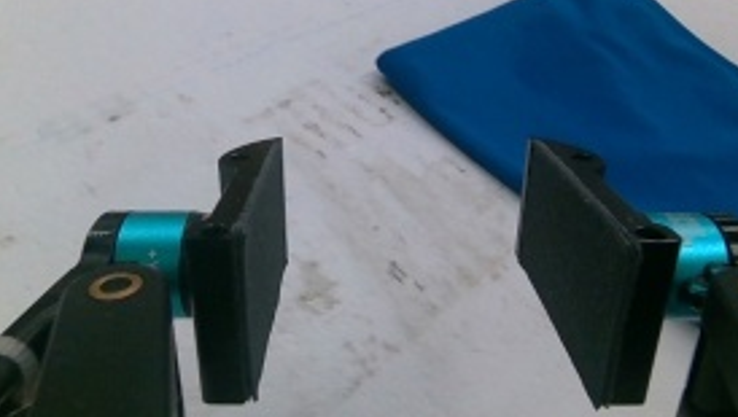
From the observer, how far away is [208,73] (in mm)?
280

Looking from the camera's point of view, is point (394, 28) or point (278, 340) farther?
point (394, 28)

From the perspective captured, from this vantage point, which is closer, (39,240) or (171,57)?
(39,240)

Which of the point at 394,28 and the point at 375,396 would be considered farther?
the point at 394,28

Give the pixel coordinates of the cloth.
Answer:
[672, 114]

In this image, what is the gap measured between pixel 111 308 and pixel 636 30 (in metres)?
0.360

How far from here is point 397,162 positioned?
0.259 m

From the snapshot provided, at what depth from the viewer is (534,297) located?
0.222 m

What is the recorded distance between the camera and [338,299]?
208mm

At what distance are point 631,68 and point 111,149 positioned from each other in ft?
0.887

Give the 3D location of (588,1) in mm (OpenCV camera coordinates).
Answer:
(133, -126, 352)

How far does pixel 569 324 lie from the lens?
91 millimetres

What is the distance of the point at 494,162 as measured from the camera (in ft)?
0.864

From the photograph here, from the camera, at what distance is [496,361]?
0.665 ft

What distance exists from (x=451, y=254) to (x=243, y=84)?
0.129 meters

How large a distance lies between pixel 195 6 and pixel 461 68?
15.0 cm

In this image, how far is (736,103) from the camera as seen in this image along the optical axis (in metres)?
0.318

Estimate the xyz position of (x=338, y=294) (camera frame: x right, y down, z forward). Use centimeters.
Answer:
(-1.1, 3.0, 21.0)
